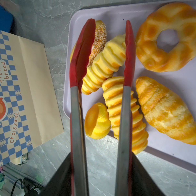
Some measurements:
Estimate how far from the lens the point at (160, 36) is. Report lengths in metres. Close to 0.201 m.
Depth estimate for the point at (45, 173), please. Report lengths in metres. Roughly 0.440 m from the viewpoint.
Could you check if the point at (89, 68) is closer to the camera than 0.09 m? no
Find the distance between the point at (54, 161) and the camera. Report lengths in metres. Looks like 0.404 m.
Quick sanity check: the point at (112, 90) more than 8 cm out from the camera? yes
